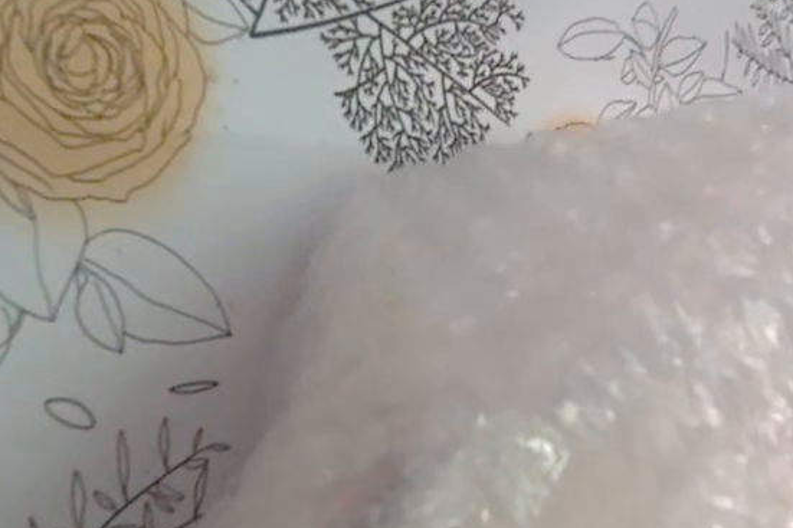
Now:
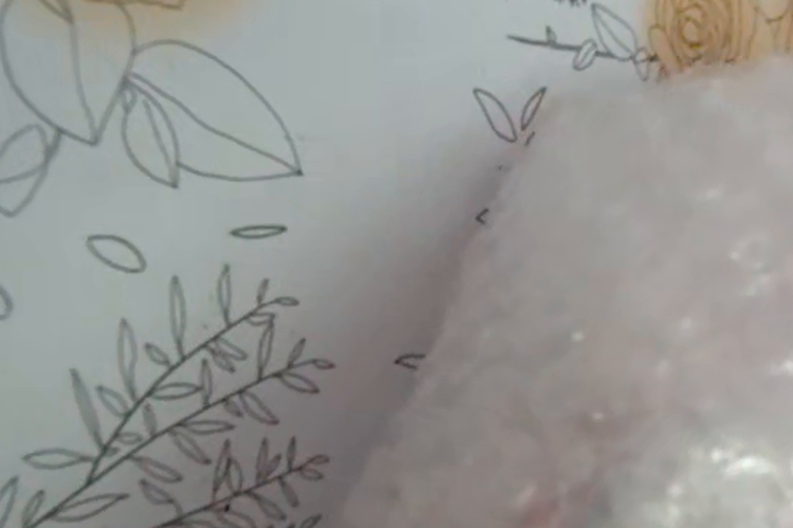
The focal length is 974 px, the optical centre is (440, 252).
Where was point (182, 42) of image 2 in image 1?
[127, 229]
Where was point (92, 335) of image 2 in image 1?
[48, 486]
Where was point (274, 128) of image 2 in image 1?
[206, 298]
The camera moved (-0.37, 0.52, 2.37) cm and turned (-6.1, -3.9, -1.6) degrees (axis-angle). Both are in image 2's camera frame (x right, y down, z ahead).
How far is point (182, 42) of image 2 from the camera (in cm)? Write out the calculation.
In image 1: (127, 229)
Lens distortion: small, but non-square pixels can throw off triangulation
Depth ≈ 12.2 cm
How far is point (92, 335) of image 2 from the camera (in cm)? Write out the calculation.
In image 1: (48, 486)
Lens distortion: small, but non-square pixels can throw off triangulation
Depth ≈ 11.8 cm
